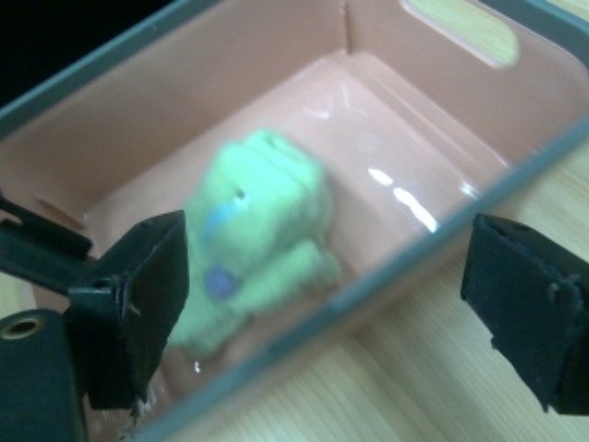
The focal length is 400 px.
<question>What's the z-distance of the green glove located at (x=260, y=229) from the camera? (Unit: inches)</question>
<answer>about 7.4 inches</answer>
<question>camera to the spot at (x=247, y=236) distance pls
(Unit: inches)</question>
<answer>about 7.4 inches</answer>
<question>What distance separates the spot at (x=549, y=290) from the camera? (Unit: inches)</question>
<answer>about 2.8 inches</answer>
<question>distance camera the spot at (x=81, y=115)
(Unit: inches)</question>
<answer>about 9.1 inches</answer>
